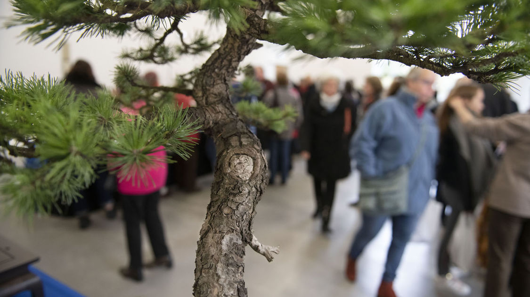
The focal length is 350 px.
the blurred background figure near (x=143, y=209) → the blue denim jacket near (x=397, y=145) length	2.1 m
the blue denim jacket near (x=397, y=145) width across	0.7 m
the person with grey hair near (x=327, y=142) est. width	0.5 m
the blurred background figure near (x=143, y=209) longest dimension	1.7 m
